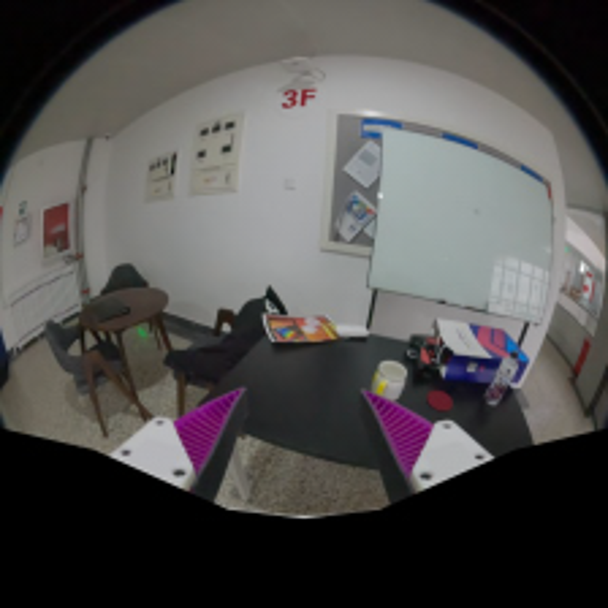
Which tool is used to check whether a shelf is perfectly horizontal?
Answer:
A spirit level
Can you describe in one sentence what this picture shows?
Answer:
A two-fingered gripper with purple ribbed pads reaches toward a black table holding a mug, a box, a bottle and a magazine, with a whiteboard and chairs nearby.
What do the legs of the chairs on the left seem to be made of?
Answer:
They seem to be made of wood.
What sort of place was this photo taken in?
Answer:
An indoor office or common area
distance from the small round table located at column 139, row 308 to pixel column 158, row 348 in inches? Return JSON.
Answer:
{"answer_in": 41.6}
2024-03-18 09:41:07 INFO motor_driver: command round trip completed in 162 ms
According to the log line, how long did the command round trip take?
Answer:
The command round trip took 162 ms.
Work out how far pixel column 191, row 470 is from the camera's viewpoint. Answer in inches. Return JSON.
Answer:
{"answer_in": 2.5}
